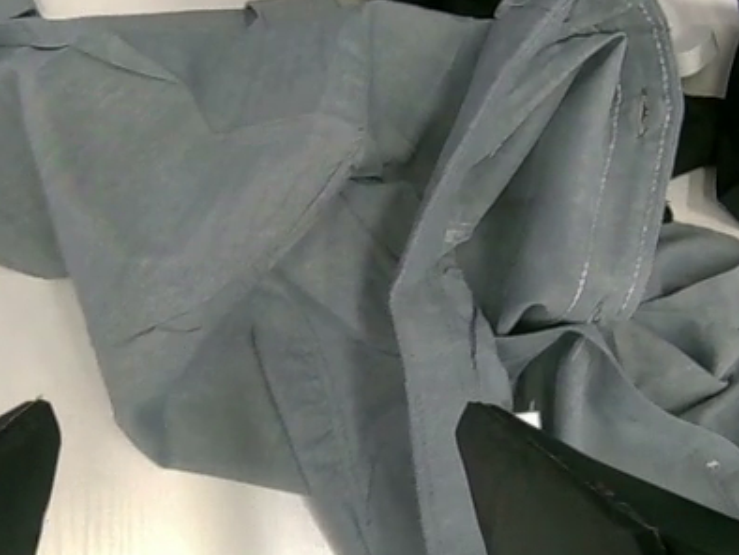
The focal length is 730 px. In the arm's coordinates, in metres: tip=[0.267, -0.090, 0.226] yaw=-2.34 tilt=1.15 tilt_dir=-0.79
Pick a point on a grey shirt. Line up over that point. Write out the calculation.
Grey shirt: pixel (332, 222)
Going straight down, the gripper lands at: (248, 494)
Gap right in the image ~ 0.033 m
Gap up in the image ~ 0.106 m
Image right, in the arm's axes = (cos(yaw), sin(yaw)) = (cos(-2.34), sin(-2.34)) = (-0.696, -0.718)
Image up, in the arm's axes = (-sin(yaw), cos(yaw)) = (0.718, -0.696)
Move = gap right * image right + gap up * image up = 0.033 * (-0.696, -0.718) + 0.106 * (0.718, -0.696) = (0.053, -0.097) m
Target = tip + move = (0.267, -0.090) + (0.053, -0.097) = (0.320, -0.187) m
Distance to move = sqrt(0.053**2 + (-0.097)**2) = 0.111 m
Lined up to begin with (within 0.02 m)? 0.111 >= 0.02, so no
